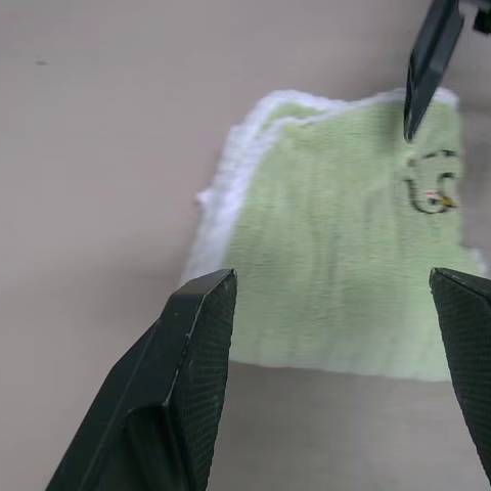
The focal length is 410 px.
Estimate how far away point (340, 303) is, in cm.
17.8
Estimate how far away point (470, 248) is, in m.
0.19
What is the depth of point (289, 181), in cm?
21.3
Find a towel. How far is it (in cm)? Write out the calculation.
Location: (332, 215)
Edge pixels: (202, 216), (460, 237)
Apparent span = sqrt((460 - 202)^2 + (237 - 216)^2) = 259 px
Real span ≈ 12.9 cm
Depth = focal length * real span / apparent span = 410 * 12.9 / 259 = 20.4 cm
